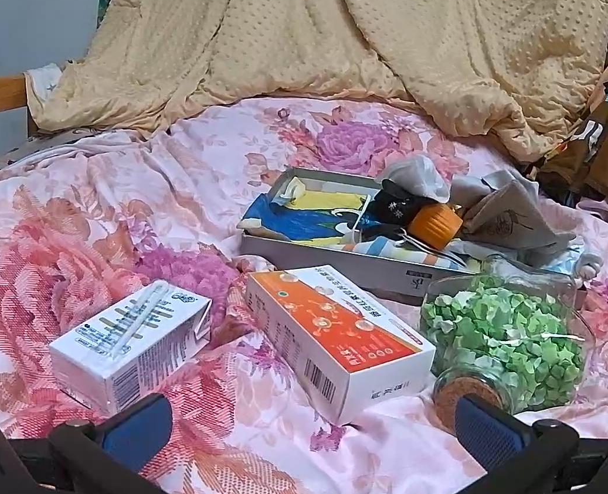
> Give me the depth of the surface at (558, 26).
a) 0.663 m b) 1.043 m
a
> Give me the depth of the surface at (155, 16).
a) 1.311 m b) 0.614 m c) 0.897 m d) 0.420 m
c
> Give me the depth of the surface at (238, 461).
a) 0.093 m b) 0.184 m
b
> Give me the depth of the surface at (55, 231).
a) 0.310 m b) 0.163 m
a
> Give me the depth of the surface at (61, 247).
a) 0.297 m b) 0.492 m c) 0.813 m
a
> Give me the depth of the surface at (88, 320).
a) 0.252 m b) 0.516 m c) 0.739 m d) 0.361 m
a
